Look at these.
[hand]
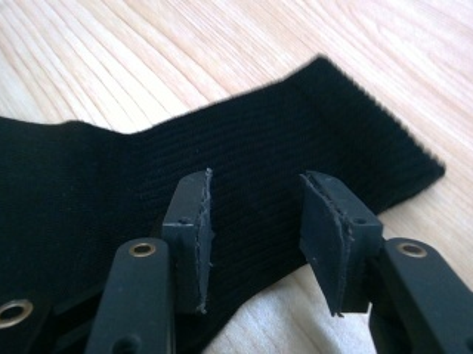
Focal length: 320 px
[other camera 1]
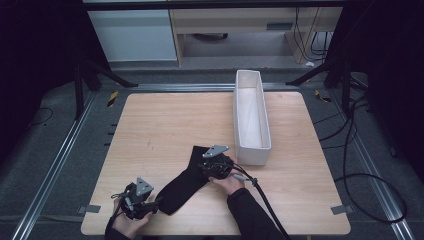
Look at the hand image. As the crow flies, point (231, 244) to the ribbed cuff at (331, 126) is 68 mm.
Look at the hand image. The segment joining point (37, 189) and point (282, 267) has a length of 85 mm.
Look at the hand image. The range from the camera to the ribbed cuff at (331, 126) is 132 mm.
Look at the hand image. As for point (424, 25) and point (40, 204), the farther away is point (424, 25).
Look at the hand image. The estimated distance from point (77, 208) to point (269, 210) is 62 mm.
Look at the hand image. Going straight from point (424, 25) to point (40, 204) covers 216 mm.
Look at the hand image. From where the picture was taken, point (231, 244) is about 96 mm away.
